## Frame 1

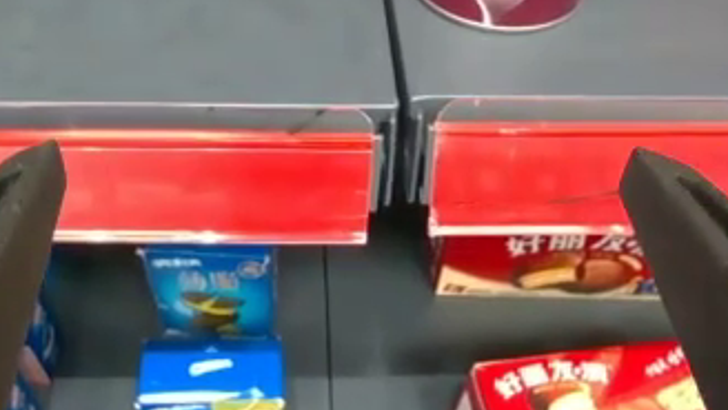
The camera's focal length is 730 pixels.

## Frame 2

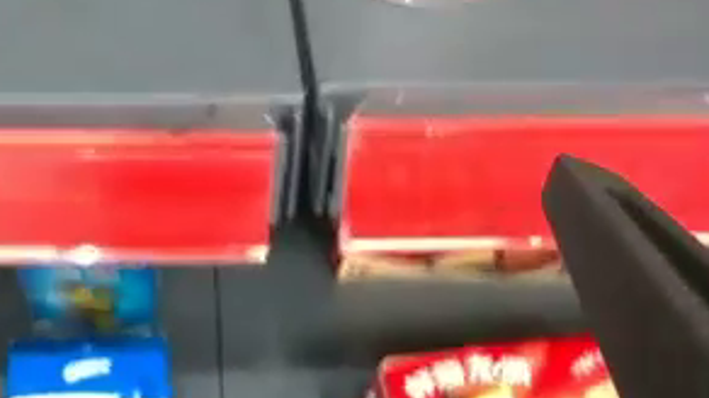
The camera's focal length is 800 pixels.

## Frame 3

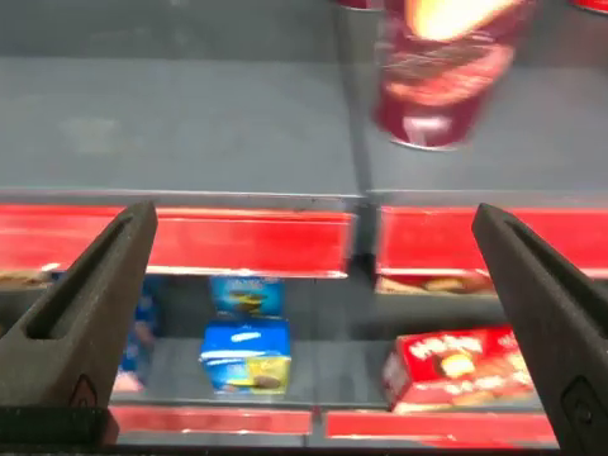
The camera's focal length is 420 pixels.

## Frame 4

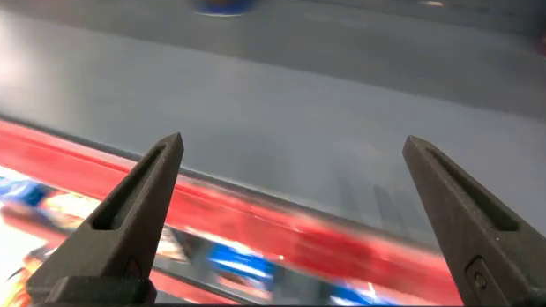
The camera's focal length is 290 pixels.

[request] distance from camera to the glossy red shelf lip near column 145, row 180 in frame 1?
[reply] 23.7 cm.
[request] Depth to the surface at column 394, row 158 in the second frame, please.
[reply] 22.5 cm.
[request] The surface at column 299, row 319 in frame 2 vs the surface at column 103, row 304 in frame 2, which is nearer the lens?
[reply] The surface at column 103, row 304 in frame 2.
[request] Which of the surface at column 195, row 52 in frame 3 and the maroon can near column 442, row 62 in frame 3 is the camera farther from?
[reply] The surface at column 195, row 52 in frame 3.
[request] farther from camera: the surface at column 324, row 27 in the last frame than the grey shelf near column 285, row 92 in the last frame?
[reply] Yes.
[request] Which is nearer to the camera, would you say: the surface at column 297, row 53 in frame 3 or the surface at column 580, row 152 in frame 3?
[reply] The surface at column 580, row 152 in frame 3.
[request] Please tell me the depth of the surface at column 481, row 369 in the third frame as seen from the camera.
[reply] 47.6 cm.
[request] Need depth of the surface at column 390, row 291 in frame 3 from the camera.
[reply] 65.0 cm.
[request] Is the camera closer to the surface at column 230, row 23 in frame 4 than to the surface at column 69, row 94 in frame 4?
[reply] No.
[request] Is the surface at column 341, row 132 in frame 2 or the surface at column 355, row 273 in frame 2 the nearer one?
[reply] The surface at column 341, row 132 in frame 2.
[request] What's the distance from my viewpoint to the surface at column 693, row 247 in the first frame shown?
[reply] 10.7 cm.
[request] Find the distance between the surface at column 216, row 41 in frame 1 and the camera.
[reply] 25.4 cm.
